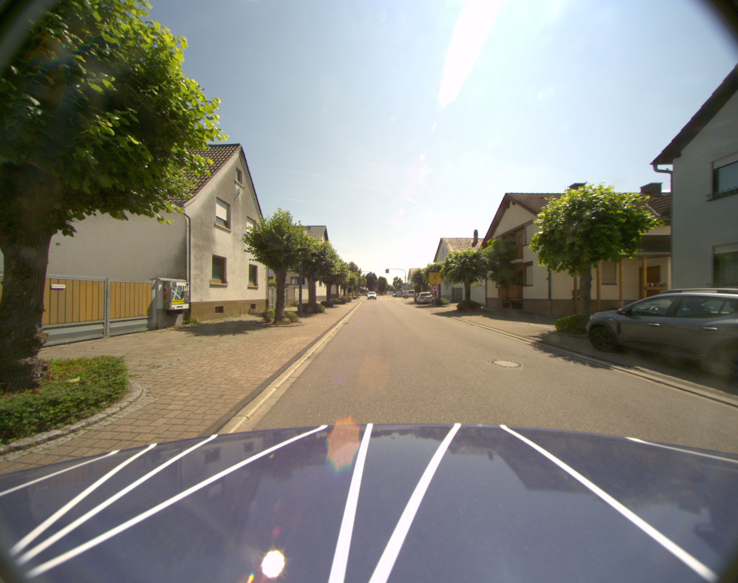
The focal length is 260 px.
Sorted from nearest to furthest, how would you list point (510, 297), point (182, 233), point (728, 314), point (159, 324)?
point (728, 314), point (159, 324), point (182, 233), point (510, 297)

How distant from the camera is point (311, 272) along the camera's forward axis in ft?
55.8

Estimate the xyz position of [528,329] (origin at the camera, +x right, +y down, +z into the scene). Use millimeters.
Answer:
(7302, 1610, 11950)

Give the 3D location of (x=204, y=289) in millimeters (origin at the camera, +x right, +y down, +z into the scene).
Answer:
(-7376, -197, 11551)

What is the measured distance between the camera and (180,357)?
6.30 m

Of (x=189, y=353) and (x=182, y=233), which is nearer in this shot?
(x=189, y=353)

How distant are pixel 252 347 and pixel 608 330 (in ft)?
30.8

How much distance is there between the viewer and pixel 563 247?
8.74 m

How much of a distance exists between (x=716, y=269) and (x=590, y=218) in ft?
14.7

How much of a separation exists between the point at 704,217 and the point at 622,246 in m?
2.16

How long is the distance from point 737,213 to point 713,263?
4.89 feet

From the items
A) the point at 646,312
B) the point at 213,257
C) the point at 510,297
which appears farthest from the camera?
the point at 510,297

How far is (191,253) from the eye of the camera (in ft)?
35.0

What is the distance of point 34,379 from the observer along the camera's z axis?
3.11 metres

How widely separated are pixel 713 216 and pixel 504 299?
41.2 feet

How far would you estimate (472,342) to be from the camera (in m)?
9.14

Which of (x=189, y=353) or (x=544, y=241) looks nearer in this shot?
(x=189, y=353)

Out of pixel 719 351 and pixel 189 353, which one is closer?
pixel 719 351

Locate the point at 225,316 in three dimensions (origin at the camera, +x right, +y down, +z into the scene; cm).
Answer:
(-735, 114, 1314)

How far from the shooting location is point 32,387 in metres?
3.05

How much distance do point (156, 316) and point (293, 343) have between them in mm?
5037

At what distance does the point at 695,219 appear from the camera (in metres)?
8.50

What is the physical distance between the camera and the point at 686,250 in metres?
8.70
